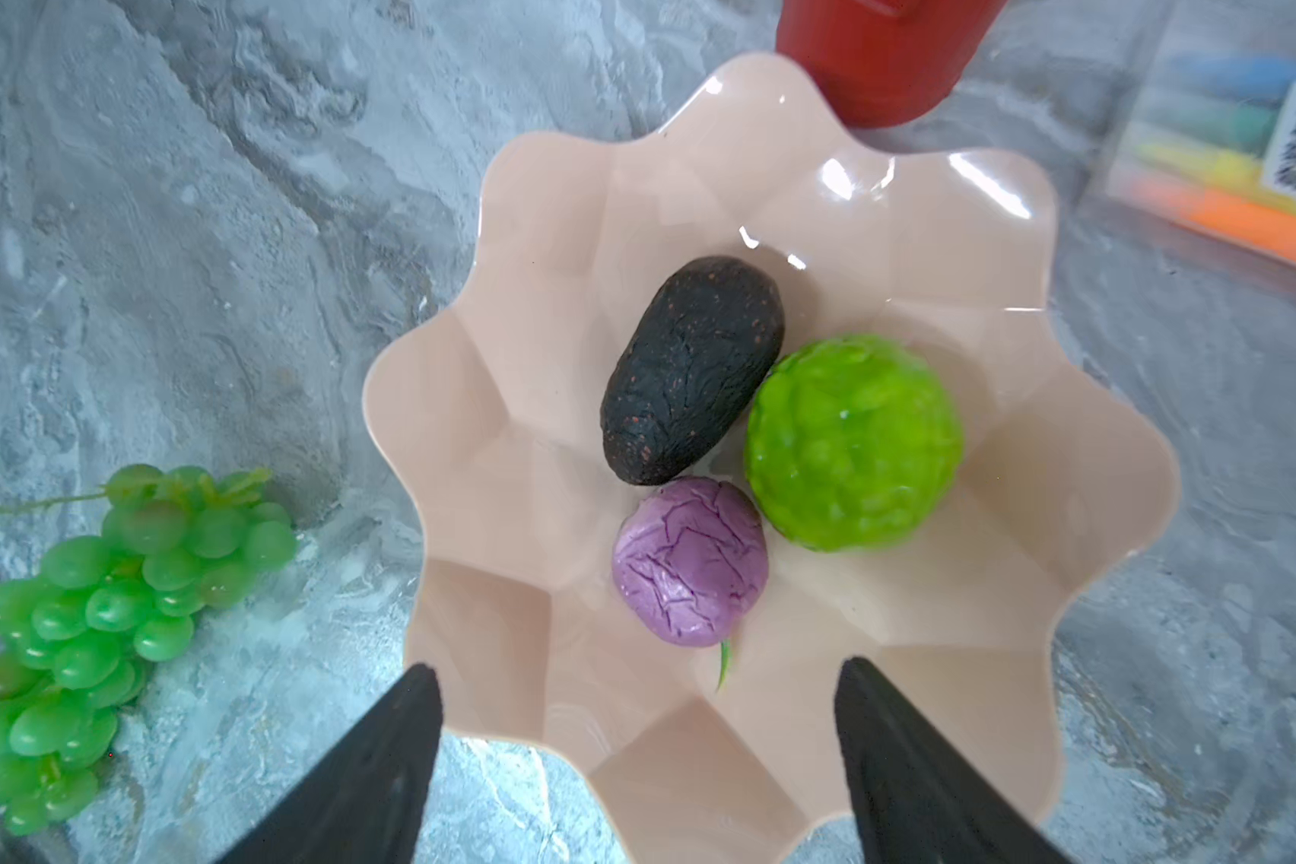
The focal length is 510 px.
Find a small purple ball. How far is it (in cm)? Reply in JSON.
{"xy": [692, 567], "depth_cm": 16.6}
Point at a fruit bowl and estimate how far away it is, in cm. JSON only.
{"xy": [900, 247], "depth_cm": 19.5}
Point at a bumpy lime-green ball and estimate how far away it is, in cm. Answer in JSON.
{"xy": [854, 437], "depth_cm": 14.7}
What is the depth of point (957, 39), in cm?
20.4
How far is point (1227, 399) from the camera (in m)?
0.21
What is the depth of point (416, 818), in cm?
8.3
